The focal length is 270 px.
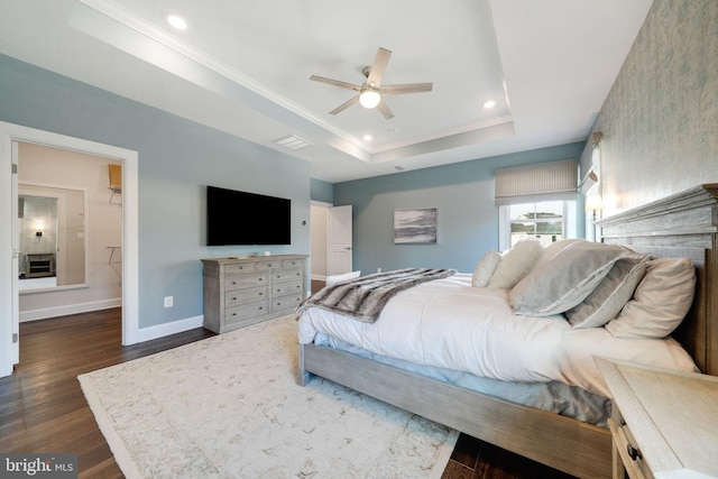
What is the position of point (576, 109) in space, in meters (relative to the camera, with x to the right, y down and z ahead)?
(2.40, -1.44, 3.00)

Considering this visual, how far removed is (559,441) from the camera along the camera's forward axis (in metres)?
1.15

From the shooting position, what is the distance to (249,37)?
229 cm

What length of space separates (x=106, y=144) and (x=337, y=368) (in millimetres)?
3107

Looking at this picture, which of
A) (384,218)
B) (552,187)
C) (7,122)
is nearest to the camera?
(7,122)

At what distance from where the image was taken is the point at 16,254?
7.49 ft

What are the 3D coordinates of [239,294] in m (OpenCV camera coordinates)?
(-1.50, 0.69, 3.39)

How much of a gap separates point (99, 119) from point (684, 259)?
170 inches

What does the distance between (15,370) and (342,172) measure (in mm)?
4867

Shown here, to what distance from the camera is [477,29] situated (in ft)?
7.18

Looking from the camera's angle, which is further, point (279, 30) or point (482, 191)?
point (482, 191)

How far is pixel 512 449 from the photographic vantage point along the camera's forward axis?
1.27 meters

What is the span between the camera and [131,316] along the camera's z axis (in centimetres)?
285

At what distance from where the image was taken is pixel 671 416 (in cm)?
61

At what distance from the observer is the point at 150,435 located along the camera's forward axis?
5.05 ft

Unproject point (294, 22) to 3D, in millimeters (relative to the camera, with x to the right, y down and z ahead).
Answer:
(-509, -1709, 2137)

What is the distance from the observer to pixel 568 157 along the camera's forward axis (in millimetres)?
4031

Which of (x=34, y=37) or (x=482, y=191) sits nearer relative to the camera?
(x=34, y=37)

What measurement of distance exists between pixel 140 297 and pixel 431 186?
15.5 feet

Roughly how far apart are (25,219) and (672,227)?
6.94 meters

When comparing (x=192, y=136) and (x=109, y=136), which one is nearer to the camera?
(x=109, y=136)

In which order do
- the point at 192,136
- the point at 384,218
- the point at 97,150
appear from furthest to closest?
the point at 384,218 → the point at 192,136 → the point at 97,150

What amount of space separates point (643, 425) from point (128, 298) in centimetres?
378
